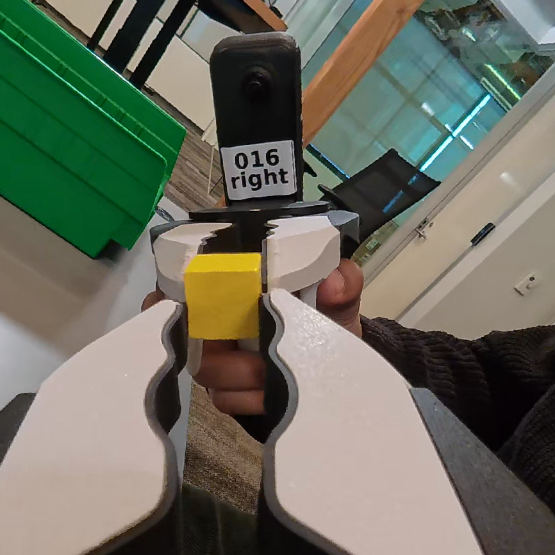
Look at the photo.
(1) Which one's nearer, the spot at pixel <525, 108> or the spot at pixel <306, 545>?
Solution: the spot at pixel <306, 545>
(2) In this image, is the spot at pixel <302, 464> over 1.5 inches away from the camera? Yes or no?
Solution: yes
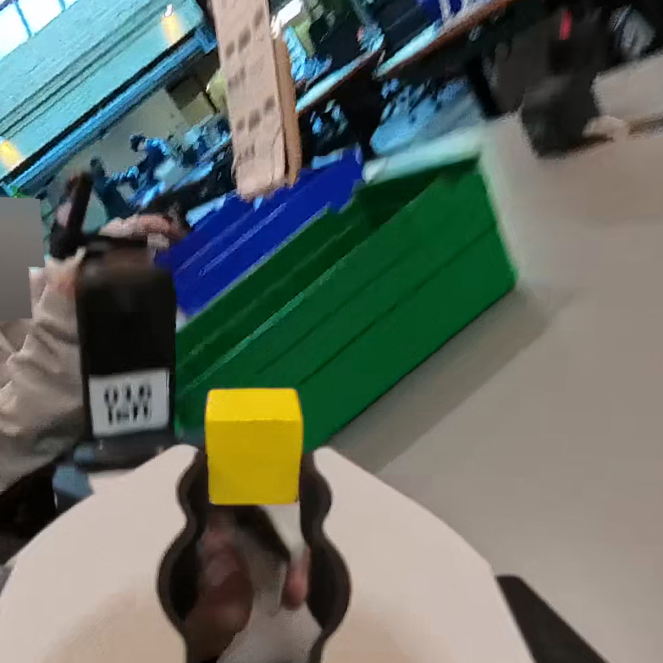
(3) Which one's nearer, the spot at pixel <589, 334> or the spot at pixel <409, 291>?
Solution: the spot at pixel <589, 334>
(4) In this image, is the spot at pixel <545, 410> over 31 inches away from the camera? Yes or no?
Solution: no
